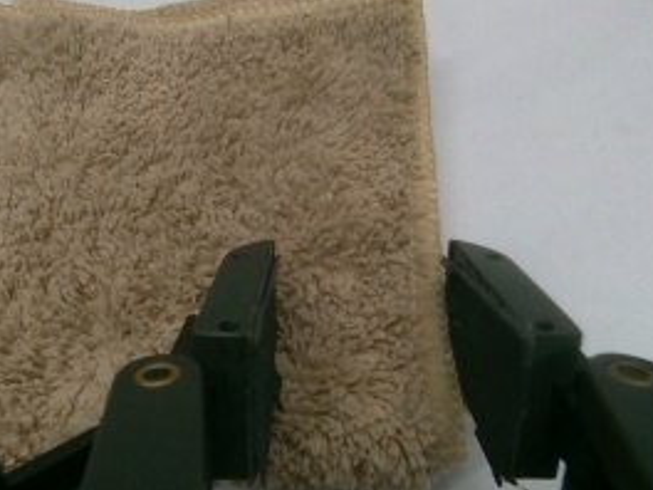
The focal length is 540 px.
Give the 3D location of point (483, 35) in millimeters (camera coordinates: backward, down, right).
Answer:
(-178, -68, 51)

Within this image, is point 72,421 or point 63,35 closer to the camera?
point 72,421

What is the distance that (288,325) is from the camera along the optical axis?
0.11 meters

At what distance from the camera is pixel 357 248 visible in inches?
4.61

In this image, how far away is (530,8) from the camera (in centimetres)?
18.2

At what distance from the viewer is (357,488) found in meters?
0.09

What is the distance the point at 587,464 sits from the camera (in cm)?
6.7

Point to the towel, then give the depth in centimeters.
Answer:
(139,206), 13.4 centimeters

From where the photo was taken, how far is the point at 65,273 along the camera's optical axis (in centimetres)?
12.4

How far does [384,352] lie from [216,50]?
0.365 feet

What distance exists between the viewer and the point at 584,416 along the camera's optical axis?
0.07m

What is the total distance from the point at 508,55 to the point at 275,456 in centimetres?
14.2

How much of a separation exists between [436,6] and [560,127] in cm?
6.2

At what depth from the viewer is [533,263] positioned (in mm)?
140

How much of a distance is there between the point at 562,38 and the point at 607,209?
2.52 inches

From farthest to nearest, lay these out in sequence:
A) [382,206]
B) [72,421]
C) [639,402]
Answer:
[382,206] → [72,421] → [639,402]

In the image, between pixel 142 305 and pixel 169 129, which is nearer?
pixel 142 305

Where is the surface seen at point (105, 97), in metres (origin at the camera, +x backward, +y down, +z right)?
(-0.159, -0.044, -0.067)
